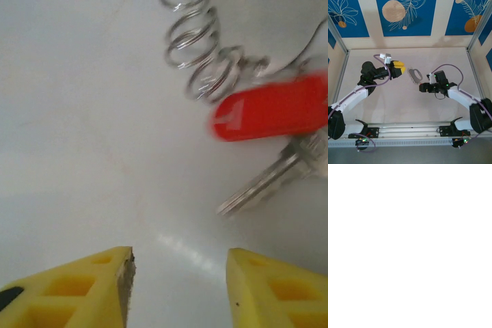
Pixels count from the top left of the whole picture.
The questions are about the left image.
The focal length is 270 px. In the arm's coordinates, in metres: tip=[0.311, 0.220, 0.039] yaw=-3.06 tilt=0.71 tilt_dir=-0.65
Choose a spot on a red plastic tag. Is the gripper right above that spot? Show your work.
Red plastic tag: pixel (277, 108)
Spot straight below the gripper: (215, 240)
Gap right in the picture ~ 0.028 m
Gap up in the picture ~ 0.053 m
Picture right, in the arm's axes = (cos(yaw), sin(yaw)) = (cos(-3.06), sin(-3.06)) = (-0.997, -0.082)
Picture up, in the arm's axes = (-sin(yaw), cos(yaw)) = (0.082, -0.997)
Move = gap right * picture right + gap up * picture up = 0.028 * (-0.997, -0.082) + 0.053 * (0.082, -0.997) = (-0.024, -0.055) m
Target = tip + move = (0.311, 0.220) + (-0.024, -0.055) = (0.287, 0.165) m
Length of the move = sqrt((-0.024)**2 + (-0.055)**2) = 0.060 m
Lined up (within 0.02 m)? 0.060 >= 0.02, so no
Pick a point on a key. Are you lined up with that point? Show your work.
Key: pixel (302, 166)
Spot straight below the gripper: (215, 240)
Gap right in the picture ~ 0.034 m
Gap up in the picture ~ 0.033 m
Picture right, in the arm's axes = (cos(yaw), sin(yaw)) = (cos(-3.06), sin(-3.06)) = (-0.997, -0.082)
Picture up, in the arm's axes = (-sin(yaw), cos(yaw)) = (0.082, -0.997)
Move = gap right * picture right + gap up * picture up = 0.034 * (-0.997, -0.082) + 0.033 * (0.082, -0.997) = (-0.031, -0.036) m
Target = tip + move = (0.311, 0.220) + (-0.031, -0.036) = (0.280, 0.184) m
Length of the move = sqrt((-0.031)**2 + (-0.036)**2) = 0.048 m
Lined up (within 0.02 m)? 0.048 >= 0.02, so no
